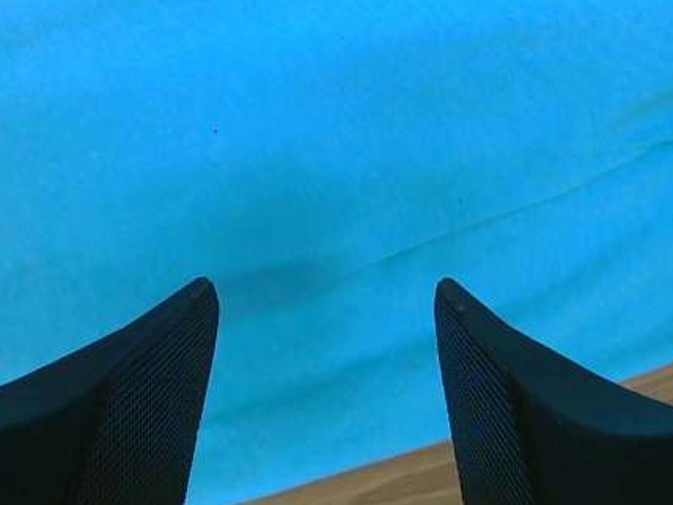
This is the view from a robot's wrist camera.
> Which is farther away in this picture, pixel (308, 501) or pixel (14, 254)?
pixel (308, 501)
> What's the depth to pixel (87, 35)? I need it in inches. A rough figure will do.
7
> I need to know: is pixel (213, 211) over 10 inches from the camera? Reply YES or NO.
NO.
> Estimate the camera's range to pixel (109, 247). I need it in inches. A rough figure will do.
8
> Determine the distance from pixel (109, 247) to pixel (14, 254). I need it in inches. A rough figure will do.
1
